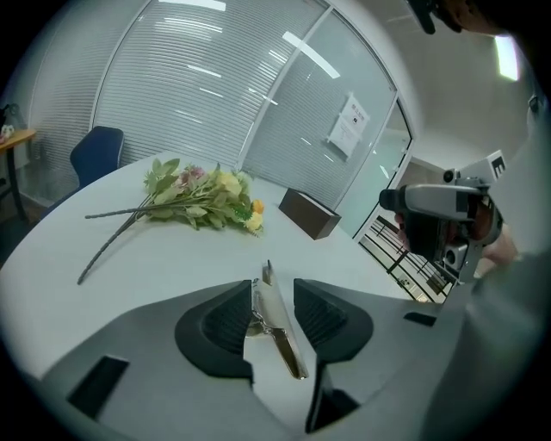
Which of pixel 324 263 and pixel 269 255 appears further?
pixel 324 263

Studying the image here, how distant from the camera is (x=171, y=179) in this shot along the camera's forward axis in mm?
195

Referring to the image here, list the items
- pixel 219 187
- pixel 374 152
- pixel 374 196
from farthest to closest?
pixel 374 196 > pixel 374 152 > pixel 219 187

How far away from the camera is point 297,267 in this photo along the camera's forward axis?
0.257m

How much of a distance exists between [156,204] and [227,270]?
158 mm

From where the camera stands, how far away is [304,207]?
0.441 m

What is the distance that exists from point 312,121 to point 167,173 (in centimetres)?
96.1

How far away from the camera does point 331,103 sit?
2.405ft

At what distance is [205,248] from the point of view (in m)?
0.197

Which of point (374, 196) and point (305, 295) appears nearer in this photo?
point (305, 295)

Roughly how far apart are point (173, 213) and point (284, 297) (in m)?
0.235

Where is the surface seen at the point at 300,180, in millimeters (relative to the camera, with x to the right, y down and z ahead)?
(217, -312, 1023)

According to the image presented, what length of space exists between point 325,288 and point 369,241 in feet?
8.875

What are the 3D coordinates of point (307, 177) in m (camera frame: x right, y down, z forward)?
(0.277, -0.345, 1.028)

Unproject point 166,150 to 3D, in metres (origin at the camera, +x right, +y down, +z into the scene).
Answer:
(-0.630, -0.402, 0.580)

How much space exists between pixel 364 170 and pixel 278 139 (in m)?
1.095

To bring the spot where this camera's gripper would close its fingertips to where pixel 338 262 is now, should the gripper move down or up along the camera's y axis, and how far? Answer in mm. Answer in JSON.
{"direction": "down", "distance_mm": 75}

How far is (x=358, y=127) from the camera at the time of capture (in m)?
0.895

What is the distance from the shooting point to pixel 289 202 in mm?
486

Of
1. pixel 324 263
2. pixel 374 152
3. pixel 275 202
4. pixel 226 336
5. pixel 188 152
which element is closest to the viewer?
pixel 226 336

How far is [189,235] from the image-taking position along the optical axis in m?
0.202

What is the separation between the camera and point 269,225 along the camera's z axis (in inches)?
14.41

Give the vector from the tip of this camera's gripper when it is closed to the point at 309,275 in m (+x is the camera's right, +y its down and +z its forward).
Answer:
(0.065, 0.063, 0.141)

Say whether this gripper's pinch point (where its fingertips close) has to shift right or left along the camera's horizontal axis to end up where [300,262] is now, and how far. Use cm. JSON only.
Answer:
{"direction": "right", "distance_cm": 4.9}

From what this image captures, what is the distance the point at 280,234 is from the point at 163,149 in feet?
2.733

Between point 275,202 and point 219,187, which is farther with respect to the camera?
point 275,202

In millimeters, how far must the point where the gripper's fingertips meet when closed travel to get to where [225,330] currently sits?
62
